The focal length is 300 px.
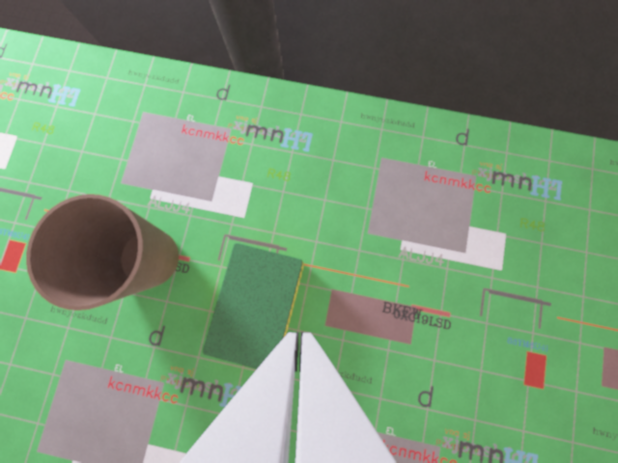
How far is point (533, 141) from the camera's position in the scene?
0.312 m

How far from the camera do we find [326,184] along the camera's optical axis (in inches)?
12.11

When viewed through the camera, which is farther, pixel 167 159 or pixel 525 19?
pixel 525 19

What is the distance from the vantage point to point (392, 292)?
0.290 meters

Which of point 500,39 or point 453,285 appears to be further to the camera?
point 500,39

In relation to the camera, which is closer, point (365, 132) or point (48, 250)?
point (48, 250)

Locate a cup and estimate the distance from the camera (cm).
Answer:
(97, 253), 26.7 cm

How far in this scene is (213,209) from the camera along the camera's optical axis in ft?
1.001

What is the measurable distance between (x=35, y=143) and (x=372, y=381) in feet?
1.398

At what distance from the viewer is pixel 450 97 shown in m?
0.702

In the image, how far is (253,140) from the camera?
0.316m

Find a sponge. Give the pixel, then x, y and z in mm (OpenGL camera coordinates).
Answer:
[253, 306], at (-47, -64, -253)

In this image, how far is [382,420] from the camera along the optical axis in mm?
273

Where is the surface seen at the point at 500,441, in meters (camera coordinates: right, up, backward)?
(0.174, -0.191, -0.270)

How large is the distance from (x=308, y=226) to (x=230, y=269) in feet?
0.293

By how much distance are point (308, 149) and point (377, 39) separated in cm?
41.6

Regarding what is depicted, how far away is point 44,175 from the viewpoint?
1.027 feet

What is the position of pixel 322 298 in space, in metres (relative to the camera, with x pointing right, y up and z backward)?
(0.013, -0.066, -0.290)

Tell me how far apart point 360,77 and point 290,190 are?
524 millimetres
